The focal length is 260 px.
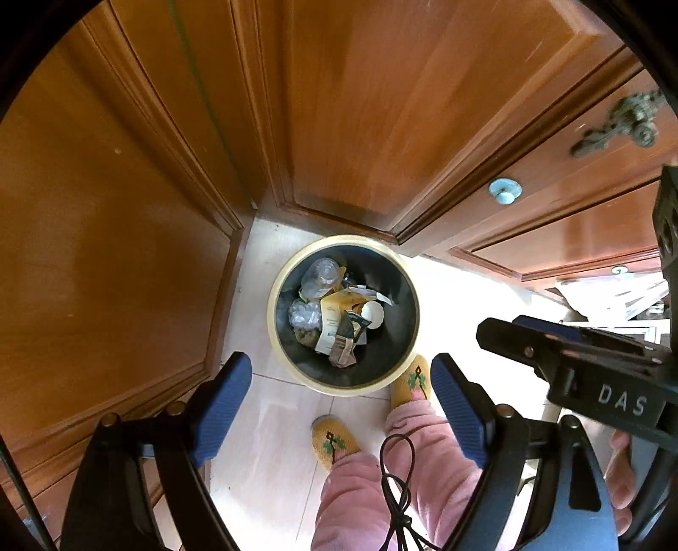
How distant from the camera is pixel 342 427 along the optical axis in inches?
21.48

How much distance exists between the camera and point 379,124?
209 millimetres

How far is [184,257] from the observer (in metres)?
0.291

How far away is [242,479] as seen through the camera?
0.511 meters

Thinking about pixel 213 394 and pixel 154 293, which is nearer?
pixel 213 394

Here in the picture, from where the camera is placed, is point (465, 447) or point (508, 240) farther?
point (508, 240)

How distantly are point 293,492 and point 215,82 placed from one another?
32.19 inches

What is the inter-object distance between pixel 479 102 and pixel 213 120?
10.78 inches

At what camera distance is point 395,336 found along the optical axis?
45.0 cm

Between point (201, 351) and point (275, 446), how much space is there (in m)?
0.313

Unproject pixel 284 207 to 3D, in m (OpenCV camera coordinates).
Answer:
(-0.100, -0.155, 0.478)

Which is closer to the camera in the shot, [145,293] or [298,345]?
[145,293]

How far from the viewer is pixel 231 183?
1.200 feet

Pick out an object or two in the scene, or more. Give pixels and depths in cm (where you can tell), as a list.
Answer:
- black cable (396, 475)
- round trash bin (272, 316): 34.7 cm
- clear plastic bottle (323, 274)
- yellow carton (335, 315): 50.9 cm

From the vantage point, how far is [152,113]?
0.445ft

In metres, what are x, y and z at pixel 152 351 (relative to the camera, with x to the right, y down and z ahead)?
(-0.215, 0.074, 0.242)

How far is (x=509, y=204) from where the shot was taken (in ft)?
0.742

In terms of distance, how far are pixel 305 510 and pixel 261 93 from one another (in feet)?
2.848
